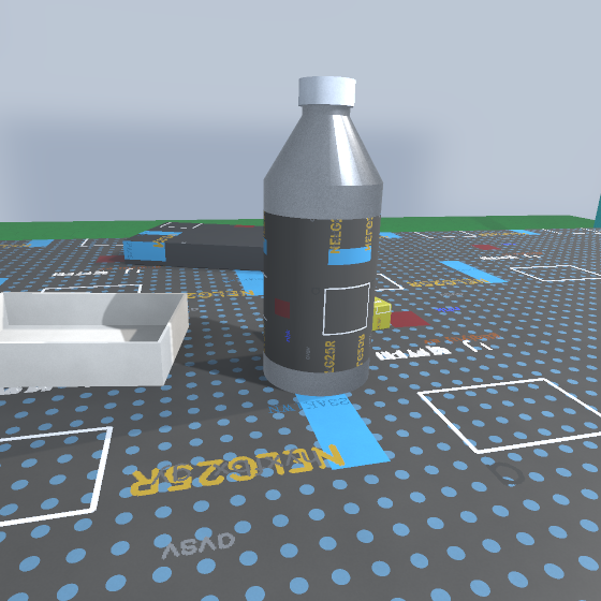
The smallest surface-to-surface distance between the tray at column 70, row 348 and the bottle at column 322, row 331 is 5.9 centimetres.
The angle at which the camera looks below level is 18°.
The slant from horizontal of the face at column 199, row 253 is 90°.
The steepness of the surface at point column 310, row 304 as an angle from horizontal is 90°.
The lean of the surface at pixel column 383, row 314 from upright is 0°.
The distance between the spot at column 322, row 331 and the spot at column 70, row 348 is 14.3 centimetres.
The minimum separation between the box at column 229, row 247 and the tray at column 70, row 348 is 17.6 centimetres.
